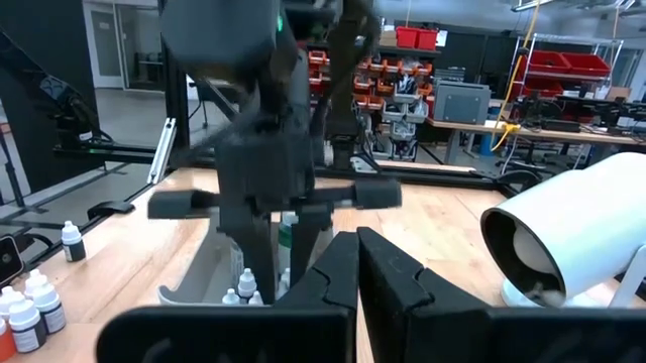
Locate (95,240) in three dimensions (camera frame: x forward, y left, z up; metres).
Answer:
(0.427, 0.302, -0.077)

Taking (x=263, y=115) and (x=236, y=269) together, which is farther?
(x=236, y=269)

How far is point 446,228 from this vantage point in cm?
54.0

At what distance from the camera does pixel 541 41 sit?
404.3 cm

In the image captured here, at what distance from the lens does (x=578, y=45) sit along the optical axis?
13.228 feet

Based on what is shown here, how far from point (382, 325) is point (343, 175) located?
65.2 centimetres

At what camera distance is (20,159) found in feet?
6.96

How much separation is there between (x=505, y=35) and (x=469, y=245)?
13.922 ft

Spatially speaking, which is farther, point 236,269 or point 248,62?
point 236,269

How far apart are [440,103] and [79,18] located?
2.77 metres

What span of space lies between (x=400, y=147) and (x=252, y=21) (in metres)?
2.19

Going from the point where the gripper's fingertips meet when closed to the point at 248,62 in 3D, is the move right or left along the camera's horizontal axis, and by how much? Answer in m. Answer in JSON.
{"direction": "left", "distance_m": 0.050}

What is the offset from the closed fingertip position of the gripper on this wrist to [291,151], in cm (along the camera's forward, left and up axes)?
(8.0, 3.0, 3.6)

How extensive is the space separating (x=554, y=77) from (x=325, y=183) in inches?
155.90

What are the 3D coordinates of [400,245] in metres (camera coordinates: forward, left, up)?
(0.476, -0.110, -0.092)

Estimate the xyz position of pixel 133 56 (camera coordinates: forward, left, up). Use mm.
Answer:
(4207, 2480, 1628)

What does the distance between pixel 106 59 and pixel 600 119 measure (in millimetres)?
5642

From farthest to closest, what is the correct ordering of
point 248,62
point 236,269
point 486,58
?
point 486,58
point 236,269
point 248,62

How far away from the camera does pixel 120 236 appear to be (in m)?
0.44

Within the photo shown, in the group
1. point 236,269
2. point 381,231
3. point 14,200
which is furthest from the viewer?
point 14,200

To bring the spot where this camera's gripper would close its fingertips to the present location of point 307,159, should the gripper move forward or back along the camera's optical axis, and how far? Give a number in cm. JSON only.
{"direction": "forward", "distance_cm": 9.3}

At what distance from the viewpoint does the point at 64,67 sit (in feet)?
7.71

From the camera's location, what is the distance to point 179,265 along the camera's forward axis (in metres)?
0.39

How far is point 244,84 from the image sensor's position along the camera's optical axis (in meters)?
0.19

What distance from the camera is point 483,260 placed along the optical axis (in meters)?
0.46

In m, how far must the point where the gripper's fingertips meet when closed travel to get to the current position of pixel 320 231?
0.13

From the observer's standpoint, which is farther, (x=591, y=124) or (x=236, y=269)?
(x=591, y=124)
